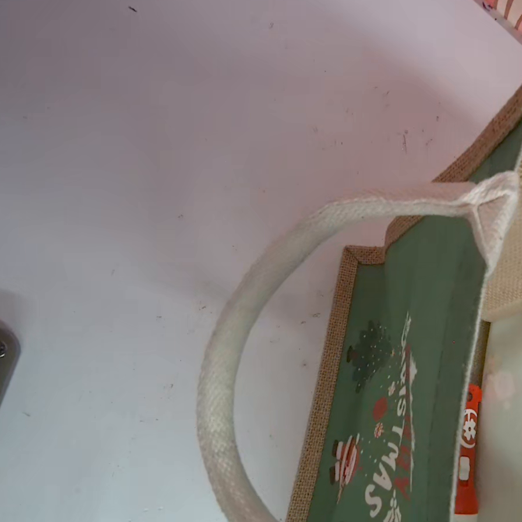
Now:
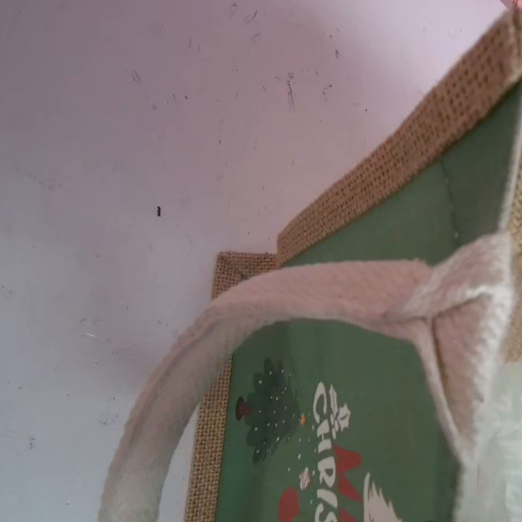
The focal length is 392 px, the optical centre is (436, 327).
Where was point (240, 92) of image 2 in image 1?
[373, 141]
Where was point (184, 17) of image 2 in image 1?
[346, 94]
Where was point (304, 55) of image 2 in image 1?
[415, 118]
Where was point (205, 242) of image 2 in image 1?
[342, 234]
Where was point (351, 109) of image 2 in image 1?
[443, 155]
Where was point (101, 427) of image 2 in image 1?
[269, 343]
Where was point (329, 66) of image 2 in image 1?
[431, 126]
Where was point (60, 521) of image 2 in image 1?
[240, 398]
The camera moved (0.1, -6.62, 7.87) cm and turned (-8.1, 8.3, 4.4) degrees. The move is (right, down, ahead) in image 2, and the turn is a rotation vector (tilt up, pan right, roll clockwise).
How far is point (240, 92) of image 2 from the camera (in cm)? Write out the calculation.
Same point in image 1: (373, 141)
Lens distortion: small, but non-square pixels can throw off triangulation
Estimated depth ≈ 24.9 cm
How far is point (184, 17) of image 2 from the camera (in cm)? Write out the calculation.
Same point in image 1: (346, 94)
Lens distortion: small, but non-square pixels can throw off triangulation
Estimated depth ≈ 23.1 cm
